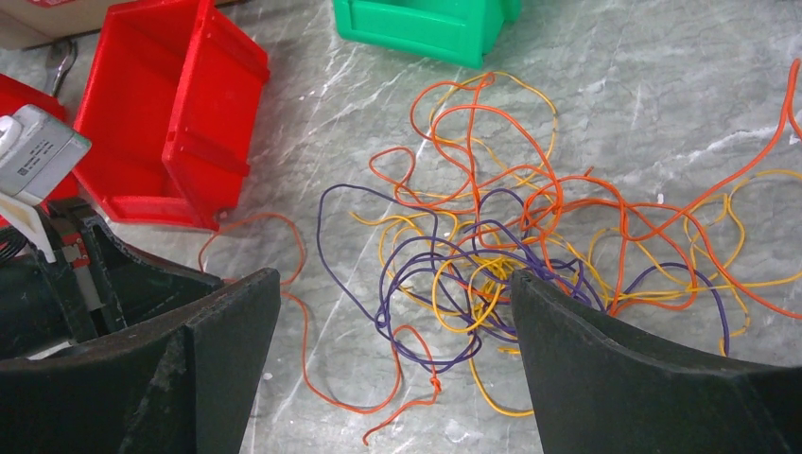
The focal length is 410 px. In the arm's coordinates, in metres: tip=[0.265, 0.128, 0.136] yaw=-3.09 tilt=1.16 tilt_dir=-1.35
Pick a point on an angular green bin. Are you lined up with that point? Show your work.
Angular green bin: at (446, 30)
Where the gripper would land if lowered straight down: (472, 299)
Offset right in the picture ≈ 0.001 m
Offset up in the picture ≈ 0.169 m
Picture right, in the arm's axes = (cos(yaw), sin(yaw)) = (cos(-3.09), sin(-3.09)) = (-0.999, -0.052)
Picture up, in the arm's axes = (-sin(yaw), cos(yaw)) = (0.052, -0.999)
Move = offset right * picture right + offset up * picture up = 0.001 * (-0.999, -0.052) + 0.169 * (0.052, -0.999) = (0.008, -0.169) m
Goal = tip + move = (0.265, 0.128) + (0.008, -0.169) = (0.273, -0.041) m
Length of the move = sqrt(0.008^2 + (-0.169)^2) = 0.169 m
Lined up (within 0.02 m)? 0.169 >= 0.02, so no
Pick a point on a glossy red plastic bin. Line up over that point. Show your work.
Glossy red plastic bin: at (190, 65)
Where the gripper would land if lowered straight down: (472, 299)
Offset right in the picture ≈ -0.179 m
Offset up in the picture ≈ 0.165 m
Picture right, in the arm's axes = (cos(yaw), sin(yaw)) = (cos(-3.09), sin(-3.09)) = (-0.999, -0.052)
Picture up, in the arm's axes = (-sin(yaw), cos(yaw)) = (0.052, -0.999)
Move = offset right * picture right + offset up * picture up = -0.179 * (-0.999, -0.052) + 0.165 * (0.052, -0.999) = (0.187, -0.156) m
Goal = tip + move = (0.265, 0.128) + (0.187, -0.156) = (0.452, -0.028) m
Length of the move = sqrt(0.187^2 + (-0.156)^2) = 0.244 m
Already lined up (within 0.02 m)? 0.244 >= 0.02, so no
